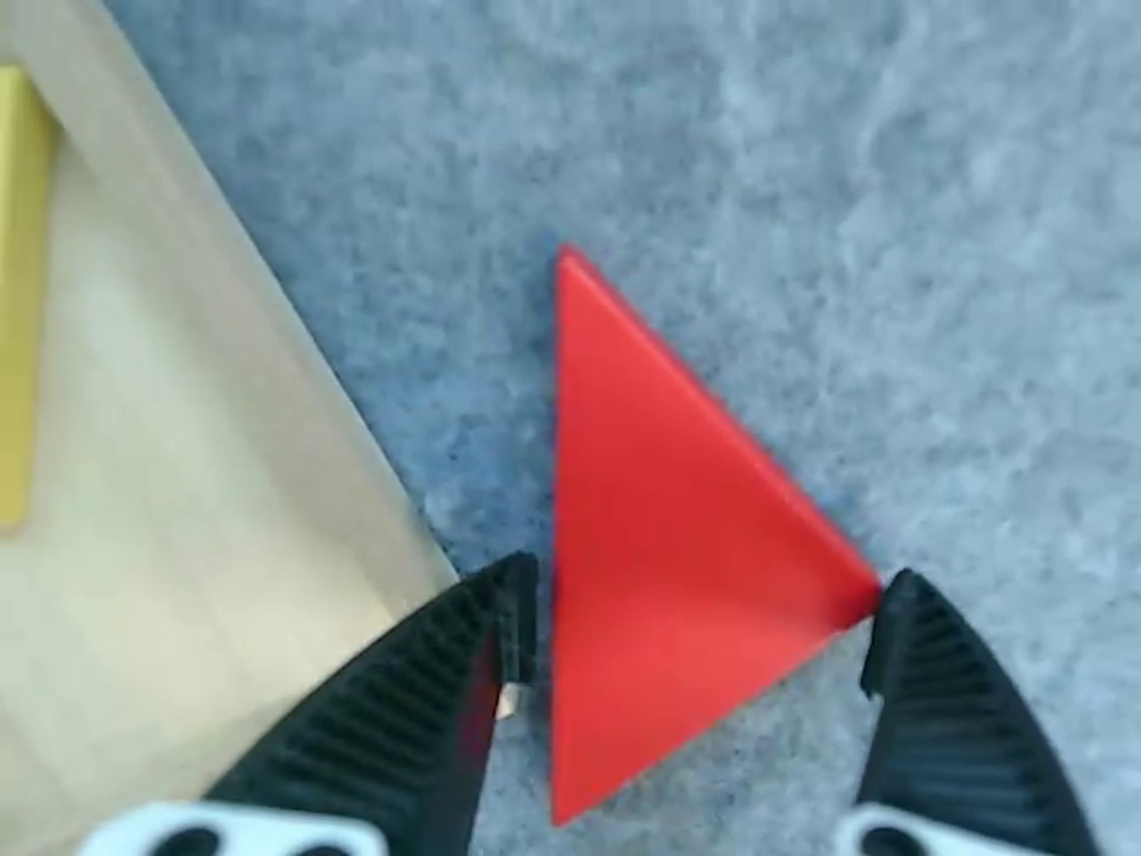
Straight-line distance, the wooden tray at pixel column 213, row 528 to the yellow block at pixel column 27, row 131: 0.062 m.
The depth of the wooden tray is 0.130 m.
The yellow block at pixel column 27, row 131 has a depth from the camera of 0.104 m.
